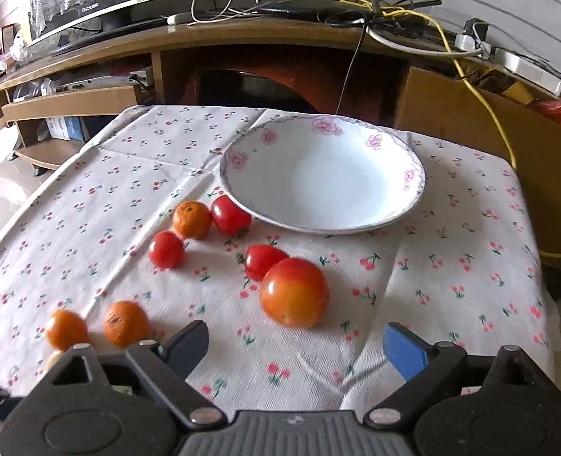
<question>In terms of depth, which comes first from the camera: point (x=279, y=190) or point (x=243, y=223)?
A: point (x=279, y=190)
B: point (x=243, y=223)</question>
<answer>B: point (x=243, y=223)</answer>
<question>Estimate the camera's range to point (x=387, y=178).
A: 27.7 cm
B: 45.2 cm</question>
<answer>A: 27.7 cm</answer>
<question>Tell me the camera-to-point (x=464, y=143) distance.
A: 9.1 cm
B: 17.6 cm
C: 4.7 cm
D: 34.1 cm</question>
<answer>D: 34.1 cm</answer>
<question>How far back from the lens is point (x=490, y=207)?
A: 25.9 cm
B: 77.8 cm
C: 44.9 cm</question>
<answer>A: 25.9 cm</answer>
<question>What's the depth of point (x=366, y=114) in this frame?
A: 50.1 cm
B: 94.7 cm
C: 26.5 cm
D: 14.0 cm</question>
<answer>A: 50.1 cm</answer>
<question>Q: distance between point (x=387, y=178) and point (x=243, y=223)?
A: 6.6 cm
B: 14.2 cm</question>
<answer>B: 14.2 cm</answer>
